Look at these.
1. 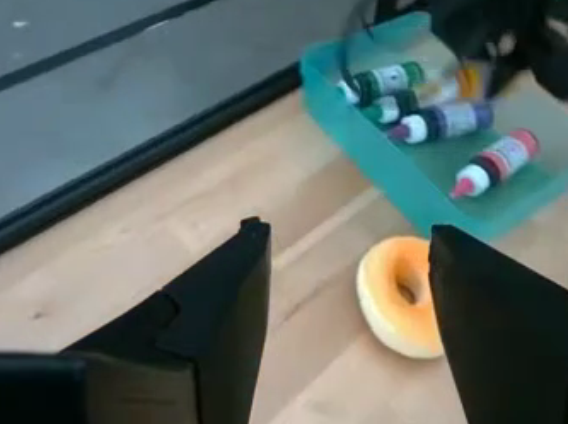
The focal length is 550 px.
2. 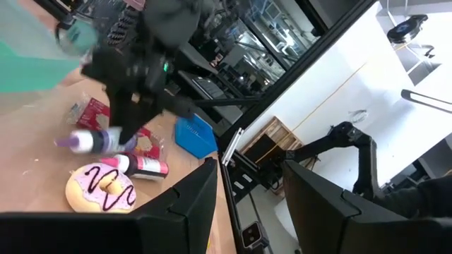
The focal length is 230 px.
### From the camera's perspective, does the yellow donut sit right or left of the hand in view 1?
right

